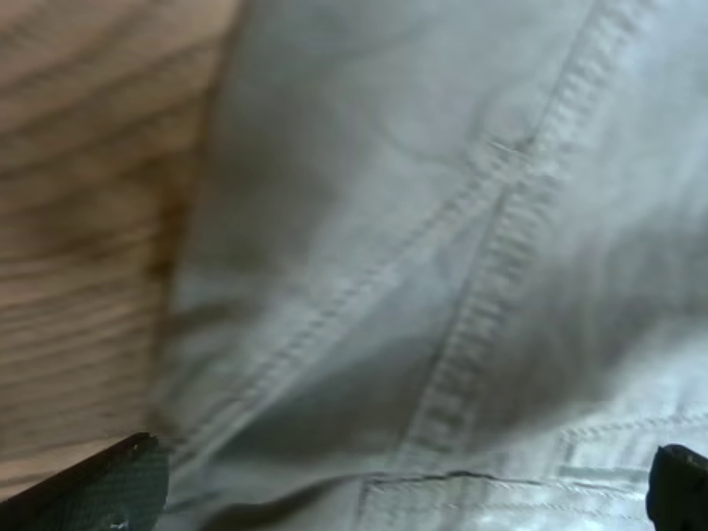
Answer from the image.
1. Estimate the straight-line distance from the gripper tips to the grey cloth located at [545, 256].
0.074 meters
